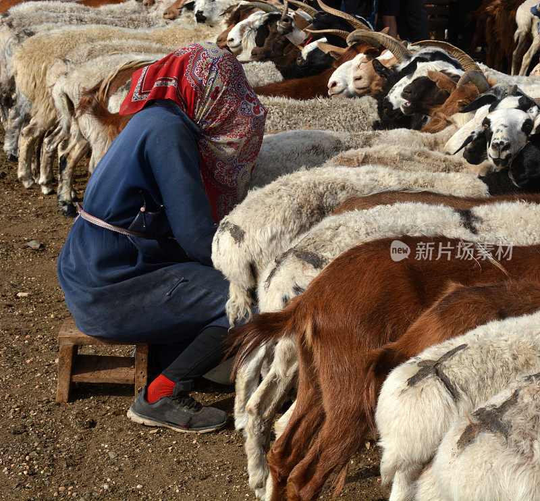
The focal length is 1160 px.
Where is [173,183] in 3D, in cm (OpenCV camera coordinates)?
(-42, -29, 508)

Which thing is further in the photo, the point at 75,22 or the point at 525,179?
the point at 75,22

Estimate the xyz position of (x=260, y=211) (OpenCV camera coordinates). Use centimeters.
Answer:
(-4, -16, 478)

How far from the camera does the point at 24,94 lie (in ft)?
42.4

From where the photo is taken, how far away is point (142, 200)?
17.5 ft

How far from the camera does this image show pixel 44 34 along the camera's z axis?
12.6 meters

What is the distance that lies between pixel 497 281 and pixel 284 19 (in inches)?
418

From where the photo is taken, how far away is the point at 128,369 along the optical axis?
6.03 meters

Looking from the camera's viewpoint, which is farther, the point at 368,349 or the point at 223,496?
the point at 223,496

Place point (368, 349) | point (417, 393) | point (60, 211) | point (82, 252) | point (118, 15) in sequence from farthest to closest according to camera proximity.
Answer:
point (118, 15)
point (60, 211)
point (82, 252)
point (368, 349)
point (417, 393)

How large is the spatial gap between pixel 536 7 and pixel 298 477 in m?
14.3

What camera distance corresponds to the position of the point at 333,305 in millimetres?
3691

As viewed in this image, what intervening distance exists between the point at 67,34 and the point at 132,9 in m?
6.04

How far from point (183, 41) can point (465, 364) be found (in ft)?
40.1

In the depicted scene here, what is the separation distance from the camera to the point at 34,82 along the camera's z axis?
12.6m

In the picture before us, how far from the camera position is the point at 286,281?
4203mm

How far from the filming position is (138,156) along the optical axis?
5.12 meters

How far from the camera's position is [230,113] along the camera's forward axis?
5750 mm

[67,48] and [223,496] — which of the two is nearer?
[223,496]

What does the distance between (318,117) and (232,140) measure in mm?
3051

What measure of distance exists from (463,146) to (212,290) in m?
2.21

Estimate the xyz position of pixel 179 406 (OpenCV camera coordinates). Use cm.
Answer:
(-43, 74, 550)

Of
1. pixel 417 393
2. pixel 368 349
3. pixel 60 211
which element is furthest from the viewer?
pixel 60 211
